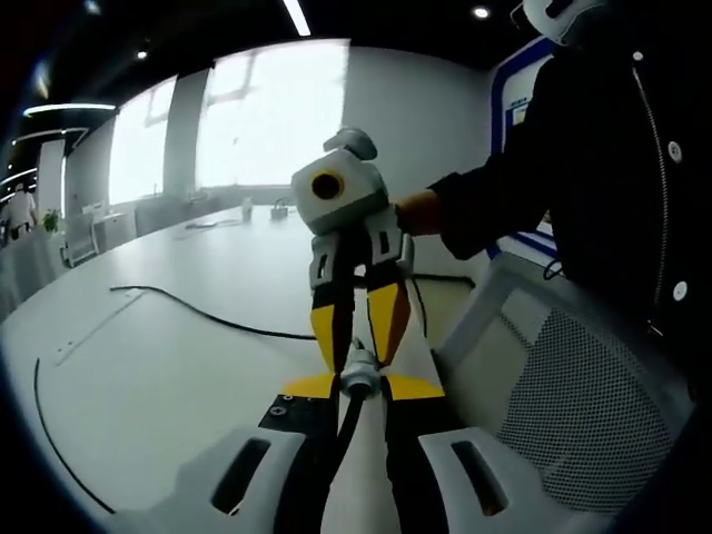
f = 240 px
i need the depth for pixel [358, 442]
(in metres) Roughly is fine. ~0.17 m
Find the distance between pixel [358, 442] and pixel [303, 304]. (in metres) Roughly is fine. ~0.27 m
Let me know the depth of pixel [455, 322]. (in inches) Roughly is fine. ~12 in
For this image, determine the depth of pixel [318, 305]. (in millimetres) ~170 mm
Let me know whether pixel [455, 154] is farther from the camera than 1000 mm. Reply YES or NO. YES
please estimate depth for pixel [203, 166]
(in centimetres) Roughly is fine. ~221 cm
